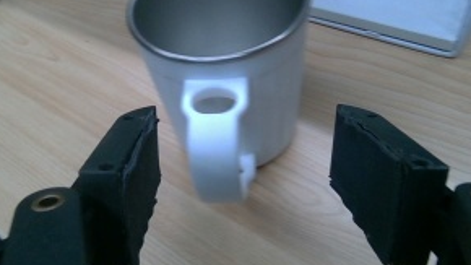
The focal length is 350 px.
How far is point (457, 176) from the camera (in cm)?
20.1
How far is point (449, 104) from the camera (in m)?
0.231
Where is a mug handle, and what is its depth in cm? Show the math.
Location: (213, 98)
Edge pixels: (213, 81), (225, 200)
Span in pixels = √((225 − 213)² + (200 − 81)²) = 120 px
Physical span ≈ 5.0 cm
Distance from the camera = focal length × physical span ÷ span in pixels = 350 × 5.0 ÷ 120 = 14.6 cm
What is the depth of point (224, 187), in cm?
14.3
